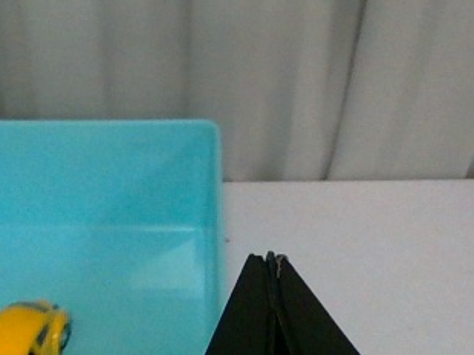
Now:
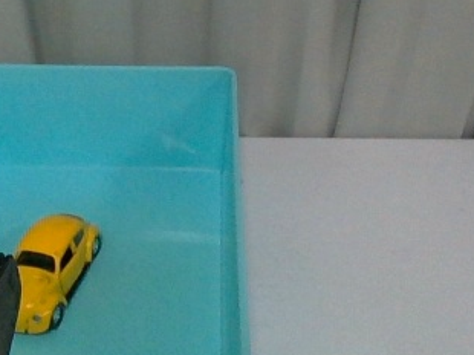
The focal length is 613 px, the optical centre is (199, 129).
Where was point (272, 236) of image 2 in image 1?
hidden
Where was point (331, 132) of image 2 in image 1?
[324, 174]
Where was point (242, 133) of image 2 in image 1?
[227, 182]
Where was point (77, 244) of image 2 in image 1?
[40, 343]
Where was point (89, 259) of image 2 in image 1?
[56, 354]
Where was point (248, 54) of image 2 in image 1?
[233, 96]
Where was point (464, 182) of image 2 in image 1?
[471, 234]
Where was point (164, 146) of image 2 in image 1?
[141, 202]
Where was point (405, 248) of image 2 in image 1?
[411, 322]
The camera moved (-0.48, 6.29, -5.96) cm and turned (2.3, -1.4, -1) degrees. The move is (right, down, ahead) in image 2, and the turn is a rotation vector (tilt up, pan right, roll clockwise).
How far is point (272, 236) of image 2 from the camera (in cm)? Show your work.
Match in image 1: hidden, so can't triangulate
Depth ≈ 48.7 cm
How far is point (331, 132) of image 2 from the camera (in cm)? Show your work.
Match in image 1: (324, 174)
Lens distortion: small
With the camera's turn undone = (324, 174) rotated by (-2.3, 1.4, 1) degrees = (339, 201)
Parallax in y = 201 - 132 = 69 px
Pixels from centre = 201 - 129 = 72 px
Depth = (focal length * move down - pixels from centre * move ahead) / parallax = (613 * 6.29 - 72 * (-5.96)) / 69 = (3855.77 - (-429.12)) / 69 = 4284.89 / 69 = 62.1 cm
